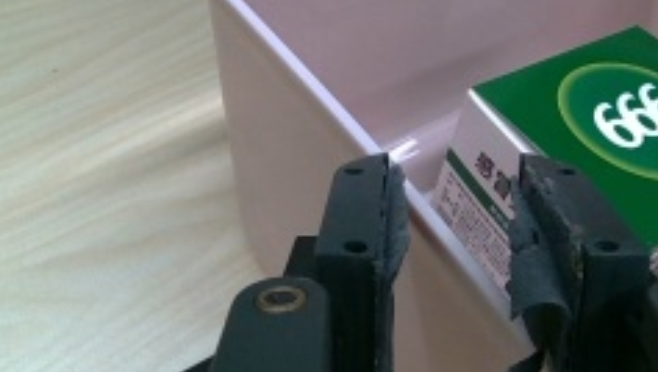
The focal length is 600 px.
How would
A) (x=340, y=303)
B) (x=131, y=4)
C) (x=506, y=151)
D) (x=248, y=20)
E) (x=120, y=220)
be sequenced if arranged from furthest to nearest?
(x=131, y=4) > (x=120, y=220) > (x=506, y=151) > (x=248, y=20) > (x=340, y=303)

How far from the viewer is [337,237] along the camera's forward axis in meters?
0.079

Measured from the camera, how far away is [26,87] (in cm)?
28.8

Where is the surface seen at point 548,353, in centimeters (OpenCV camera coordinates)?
(3.0, 2.3, 7.9)

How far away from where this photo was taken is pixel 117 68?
0.299 metres

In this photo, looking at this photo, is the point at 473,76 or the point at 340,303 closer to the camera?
the point at 340,303

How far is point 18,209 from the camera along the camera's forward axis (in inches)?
9.80

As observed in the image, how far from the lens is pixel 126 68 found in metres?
0.299

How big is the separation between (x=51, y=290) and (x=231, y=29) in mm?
144

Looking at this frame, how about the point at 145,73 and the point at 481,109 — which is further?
the point at 145,73

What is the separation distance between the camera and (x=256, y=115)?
0.157 metres

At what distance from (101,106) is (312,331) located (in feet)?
0.799

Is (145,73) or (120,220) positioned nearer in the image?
(120,220)

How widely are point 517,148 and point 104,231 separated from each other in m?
0.160

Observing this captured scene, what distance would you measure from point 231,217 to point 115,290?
50 mm

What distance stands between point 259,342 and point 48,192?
0.215 meters

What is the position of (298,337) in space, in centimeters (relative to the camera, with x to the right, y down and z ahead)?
(-0.3, 1.6, 6.5)

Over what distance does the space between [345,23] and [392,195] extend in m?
0.127

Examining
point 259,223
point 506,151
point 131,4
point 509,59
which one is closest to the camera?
point 506,151

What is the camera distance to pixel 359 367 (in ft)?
0.255

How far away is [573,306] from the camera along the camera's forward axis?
74 millimetres

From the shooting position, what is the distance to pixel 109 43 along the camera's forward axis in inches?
12.16

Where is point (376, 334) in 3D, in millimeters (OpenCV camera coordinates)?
(6, 19, 77)
